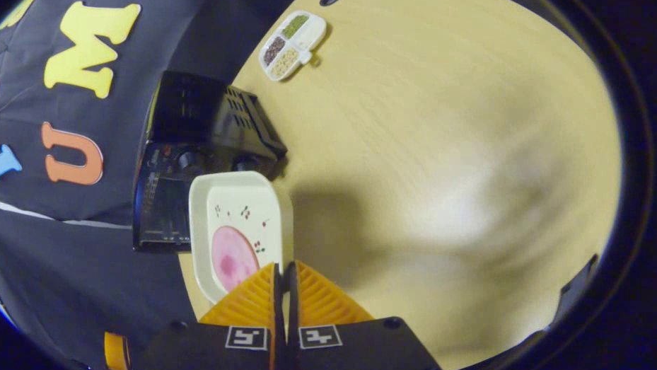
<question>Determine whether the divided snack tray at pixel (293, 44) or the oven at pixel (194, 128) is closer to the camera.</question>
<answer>The oven.</answer>
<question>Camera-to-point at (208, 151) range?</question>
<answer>Approx. 22.2 centimeters.</answer>
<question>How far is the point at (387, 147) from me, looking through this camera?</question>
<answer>Approx. 22.4 centimeters.</answer>
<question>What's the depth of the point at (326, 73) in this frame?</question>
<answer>Approx. 27.9 centimeters.</answer>
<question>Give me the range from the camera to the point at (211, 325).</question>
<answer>Approx. 6.2 centimeters.</answer>
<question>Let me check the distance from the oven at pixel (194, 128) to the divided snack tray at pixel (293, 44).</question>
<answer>Approx. 23.6 centimeters.</answer>
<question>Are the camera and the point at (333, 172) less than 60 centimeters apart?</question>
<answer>Yep.</answer>
